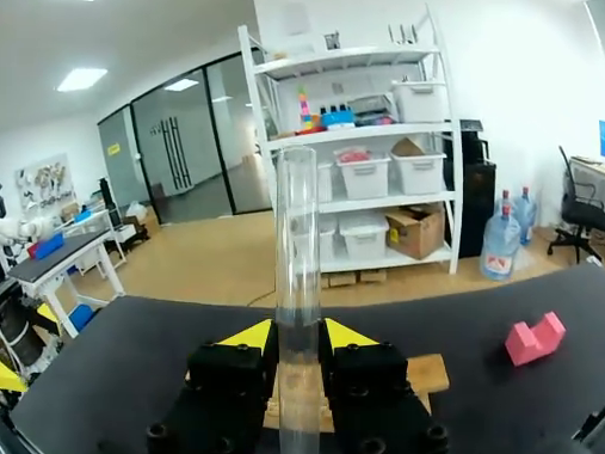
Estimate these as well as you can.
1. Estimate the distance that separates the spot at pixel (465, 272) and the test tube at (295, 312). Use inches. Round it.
Approximately 71 inches.
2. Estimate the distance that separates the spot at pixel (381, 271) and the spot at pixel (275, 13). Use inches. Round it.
Approximately 83 inches.
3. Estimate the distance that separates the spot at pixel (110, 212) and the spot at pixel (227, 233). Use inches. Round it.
Approximately 75 inches.
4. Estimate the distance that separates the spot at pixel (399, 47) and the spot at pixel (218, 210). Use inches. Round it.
Approximately 128 inches.
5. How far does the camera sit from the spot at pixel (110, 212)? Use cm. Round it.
Approximately 290 centimeters.
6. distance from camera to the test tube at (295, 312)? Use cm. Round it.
Somewhere near 9 centimeters.
